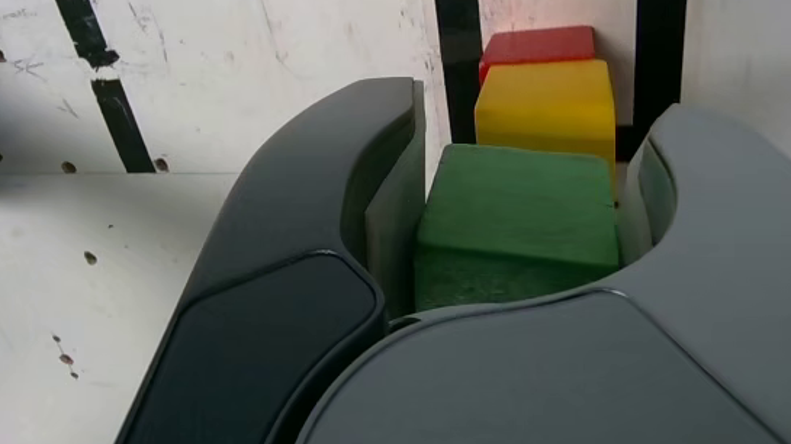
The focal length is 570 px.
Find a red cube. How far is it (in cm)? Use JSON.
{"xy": [537, 42], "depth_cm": 21.4}
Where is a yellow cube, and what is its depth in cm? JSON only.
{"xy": [543, 109], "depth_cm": 16.6}
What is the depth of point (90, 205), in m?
0.340
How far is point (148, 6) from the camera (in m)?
0.269
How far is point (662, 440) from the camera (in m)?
0.051
